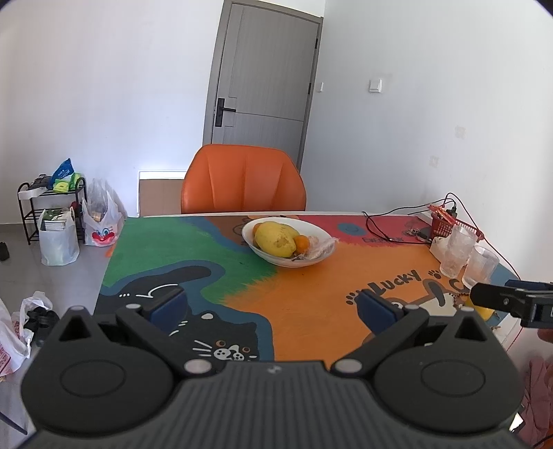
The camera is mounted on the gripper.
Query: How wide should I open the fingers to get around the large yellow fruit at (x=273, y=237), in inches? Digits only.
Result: 3.0
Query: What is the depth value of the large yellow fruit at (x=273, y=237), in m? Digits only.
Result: 0.464
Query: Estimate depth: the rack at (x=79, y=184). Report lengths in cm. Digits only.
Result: 154.7
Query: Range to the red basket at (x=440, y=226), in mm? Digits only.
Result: 746
